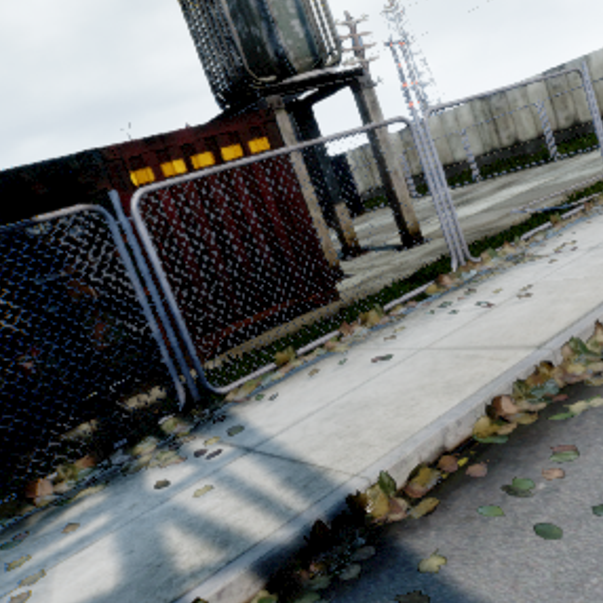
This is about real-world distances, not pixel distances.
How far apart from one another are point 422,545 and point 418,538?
7 cm

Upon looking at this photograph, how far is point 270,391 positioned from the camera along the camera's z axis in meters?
6.63

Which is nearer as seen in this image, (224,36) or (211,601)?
(211,601)

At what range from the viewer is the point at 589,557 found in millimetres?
2765

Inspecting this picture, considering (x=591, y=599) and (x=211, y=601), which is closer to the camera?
(x=591, y=599)

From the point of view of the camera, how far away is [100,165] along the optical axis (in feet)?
28.5

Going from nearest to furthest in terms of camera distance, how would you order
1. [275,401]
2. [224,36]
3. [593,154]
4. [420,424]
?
[420,424] → [275,401] → [224,36] → [593,154]

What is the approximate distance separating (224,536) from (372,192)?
137 ft

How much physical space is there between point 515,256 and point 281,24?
671cm

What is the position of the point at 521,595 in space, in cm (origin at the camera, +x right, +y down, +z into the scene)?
(93, 123, 272)

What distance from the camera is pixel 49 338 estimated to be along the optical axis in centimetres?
833

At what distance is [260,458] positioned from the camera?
492 cm

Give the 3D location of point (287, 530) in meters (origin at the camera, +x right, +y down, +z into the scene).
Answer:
(-0.05, 1.23, 3.68)

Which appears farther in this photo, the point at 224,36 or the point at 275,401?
the point at 224,36

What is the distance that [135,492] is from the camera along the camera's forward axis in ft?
17.2

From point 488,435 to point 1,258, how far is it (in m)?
6.10

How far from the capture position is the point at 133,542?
14.2ft

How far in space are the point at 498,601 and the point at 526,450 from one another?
1324mm

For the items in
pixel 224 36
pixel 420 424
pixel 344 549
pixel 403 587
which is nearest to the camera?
pixel 403 587

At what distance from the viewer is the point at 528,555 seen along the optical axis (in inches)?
116

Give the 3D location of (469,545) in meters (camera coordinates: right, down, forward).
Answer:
(0.83, 1.19, 3.22)

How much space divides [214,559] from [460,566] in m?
1.34

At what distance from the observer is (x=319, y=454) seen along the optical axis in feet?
15.0
